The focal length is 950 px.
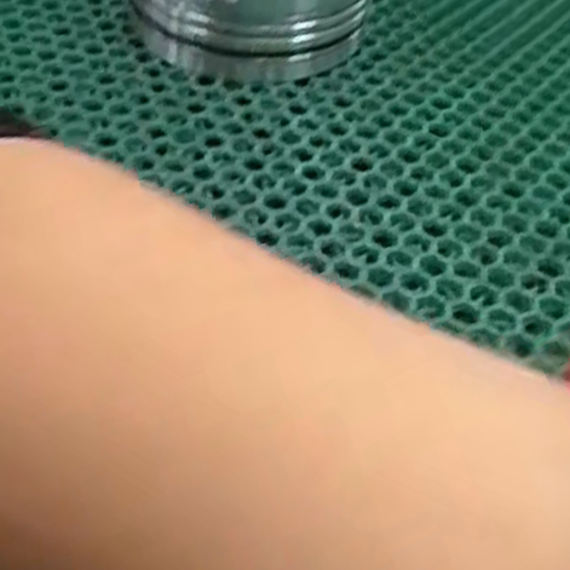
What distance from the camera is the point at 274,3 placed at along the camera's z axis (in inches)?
15.52

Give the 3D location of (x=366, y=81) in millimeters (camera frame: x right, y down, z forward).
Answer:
(36, -91, 424)

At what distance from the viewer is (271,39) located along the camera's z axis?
0.407 m

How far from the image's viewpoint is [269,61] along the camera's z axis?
16.38 inches

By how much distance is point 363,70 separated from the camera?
429mm

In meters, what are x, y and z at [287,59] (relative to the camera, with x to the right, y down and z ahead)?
(0.001, -0.099, 0.416)

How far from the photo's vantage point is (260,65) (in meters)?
0.418

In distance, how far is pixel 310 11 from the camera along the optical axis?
403 mm

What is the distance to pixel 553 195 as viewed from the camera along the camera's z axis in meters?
0.384

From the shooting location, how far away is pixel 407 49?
44.4cm

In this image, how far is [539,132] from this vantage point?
0.411 metres

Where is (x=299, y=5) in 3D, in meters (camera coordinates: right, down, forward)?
(0.006, -0.118, 0.399)
